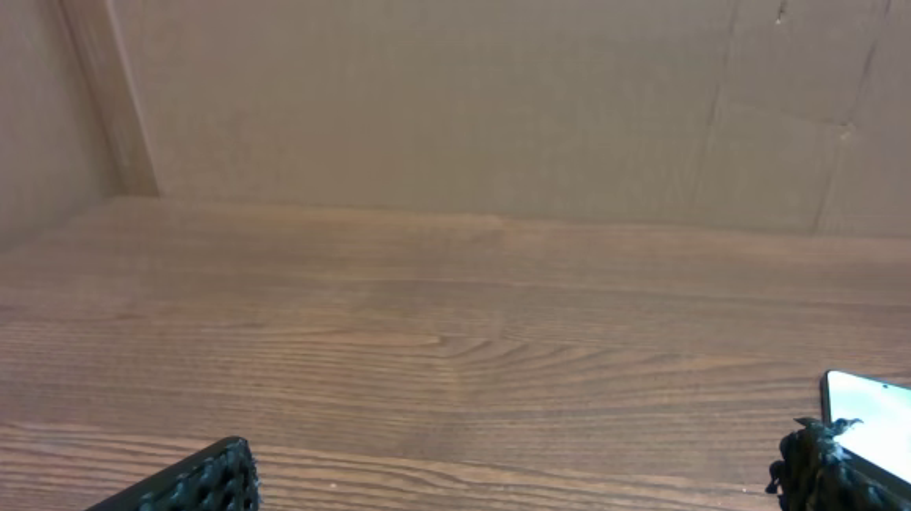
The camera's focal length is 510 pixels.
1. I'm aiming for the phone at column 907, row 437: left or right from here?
right
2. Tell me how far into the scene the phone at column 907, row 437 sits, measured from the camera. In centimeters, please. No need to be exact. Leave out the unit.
31
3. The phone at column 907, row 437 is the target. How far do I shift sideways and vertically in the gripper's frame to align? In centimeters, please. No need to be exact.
right: 25, then down: 15
